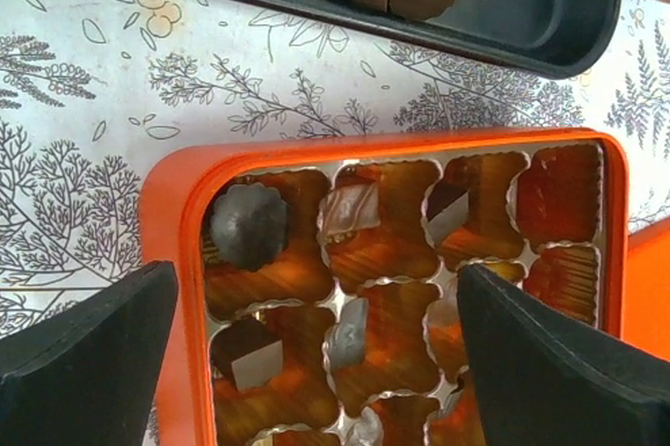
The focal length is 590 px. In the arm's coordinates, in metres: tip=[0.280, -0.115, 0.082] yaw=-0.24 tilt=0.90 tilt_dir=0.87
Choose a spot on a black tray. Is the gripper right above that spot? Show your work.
Black tray: pixel (532, 23)
Where the gripper would land: (240, 241)
Gap right in the image ≈ 0.156 m
Gap up in the image ≈ 0.090 m
Image right, in the arm's axes = (cos(yaw), sin(yaw)) = (cos(-0.24), sin(-0.24)) = (0.971, -0.238)
Image up, in the arm's axes = (-sin(yaw), cos(yaw)) = (0.238, 0.971)
Move = gap right × image right + gap up × image up = 0.156 × (0.971, -0.238) + 0.090 × (0.238, 0.971) = (0.173, 0.050) m
Goal = tip + move = (0.280, -0.115) + (0.173, 0.050) = (0.453, -0.065) m
Distance to move = √(0.173² + 0.050²) = 0.180 m
Lined up (within 0.02 m)? 0.180 ≥ 0.02, so no
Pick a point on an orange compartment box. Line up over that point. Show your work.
Orange compartment box: pixel (380, 392)
Where the gripper would land: (240, 241)
Gap right in the image ≈ 0.047 m
Gap up in the image ≈ -0.057 m
Image right, in the arm's axes = (cos(yaw), sin(yaw)) = (cos(-0.24), sin(-0.24)) = (0.971, -0.238)
Image up, in the arm's axes = (-sin(yaw), cos(yaw)) = (0.238, 0.971)
Move = gap right × image right + gap up × image up = 0.047 × (0.971, -0.238) + (-0.057) × (0.238, 0.971) = (0.032, -0.067) m
Goal = tip + move = (0.280, -0.115) + (0.032, -0.067) = (0.312, -0.182) m
Distance to move = √(0.032² + (-0.067)²) = 0.074 m
Already lined up (within 0.02 m)? 0.074 ≥ 0.02, so no
